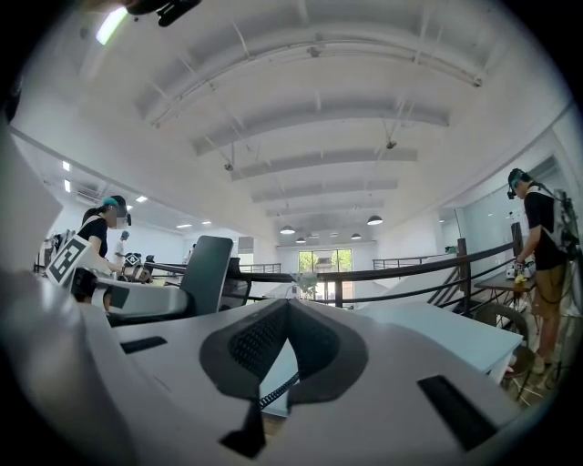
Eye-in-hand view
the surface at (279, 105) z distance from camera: 1958 mm
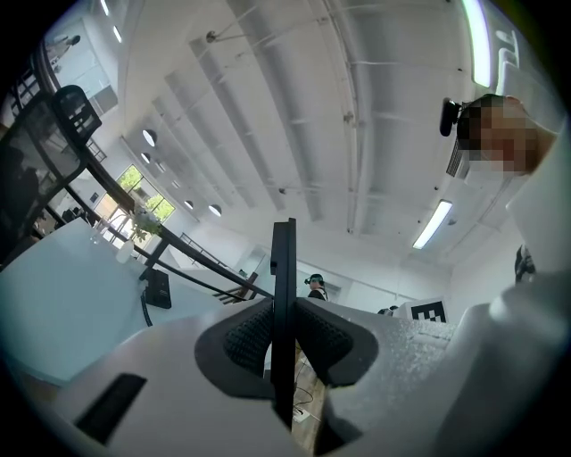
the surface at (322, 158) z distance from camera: 2631 mm
